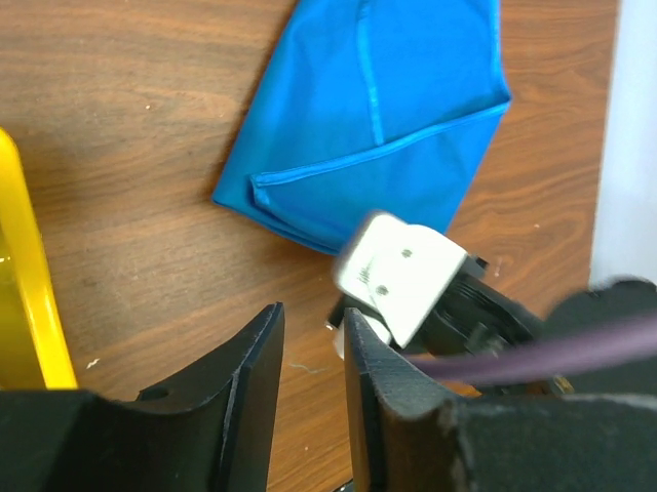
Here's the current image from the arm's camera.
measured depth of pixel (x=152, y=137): 24.8 centimetres.
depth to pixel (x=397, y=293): 17.6 centimetres.
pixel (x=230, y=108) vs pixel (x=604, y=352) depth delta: 12.8 centimetres.
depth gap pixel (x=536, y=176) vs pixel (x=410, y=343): 23.6 centimetres.
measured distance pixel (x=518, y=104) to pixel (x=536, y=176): 9.6 centimetres.
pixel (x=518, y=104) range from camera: 43.2 centimetres.
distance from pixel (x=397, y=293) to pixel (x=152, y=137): 18.2 centimetres.
